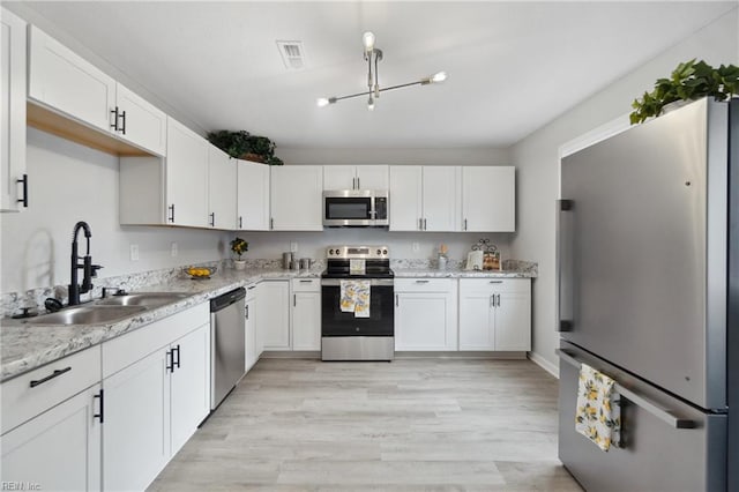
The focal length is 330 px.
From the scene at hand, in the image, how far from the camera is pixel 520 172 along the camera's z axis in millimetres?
3877

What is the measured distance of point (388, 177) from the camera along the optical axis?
12.8ft

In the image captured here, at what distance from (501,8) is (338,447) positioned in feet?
8.48

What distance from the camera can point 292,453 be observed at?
6.48 ft

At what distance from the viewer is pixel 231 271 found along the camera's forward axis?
3.73 meters

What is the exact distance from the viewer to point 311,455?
1952 millimetres

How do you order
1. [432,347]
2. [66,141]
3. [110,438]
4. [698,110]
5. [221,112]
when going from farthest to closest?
[432,347], [221,112], [66,141], [110,438], [698,110]

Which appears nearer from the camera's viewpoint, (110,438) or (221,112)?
(110,438)

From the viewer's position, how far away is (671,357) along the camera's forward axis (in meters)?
1.16

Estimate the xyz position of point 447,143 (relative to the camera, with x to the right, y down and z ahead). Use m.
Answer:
(0.94, -1.23, 3.97)

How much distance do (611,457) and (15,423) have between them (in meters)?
2.17

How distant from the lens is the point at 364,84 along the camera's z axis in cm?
245

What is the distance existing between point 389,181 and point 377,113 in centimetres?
99

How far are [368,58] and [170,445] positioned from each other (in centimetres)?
242

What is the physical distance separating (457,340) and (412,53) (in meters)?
2.76

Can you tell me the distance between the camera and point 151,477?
5.24 ft

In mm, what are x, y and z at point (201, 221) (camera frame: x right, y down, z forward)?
(-1411, -209, 2781)

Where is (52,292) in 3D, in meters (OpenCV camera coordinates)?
(-1.67, 0.25, 1.75)

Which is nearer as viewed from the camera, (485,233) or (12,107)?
(12,107)

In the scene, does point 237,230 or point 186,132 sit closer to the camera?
point 186,132

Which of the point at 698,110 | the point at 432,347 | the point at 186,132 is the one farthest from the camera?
the point at 432,347

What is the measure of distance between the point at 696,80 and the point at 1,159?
98.1 inches

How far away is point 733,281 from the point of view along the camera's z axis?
1040mm
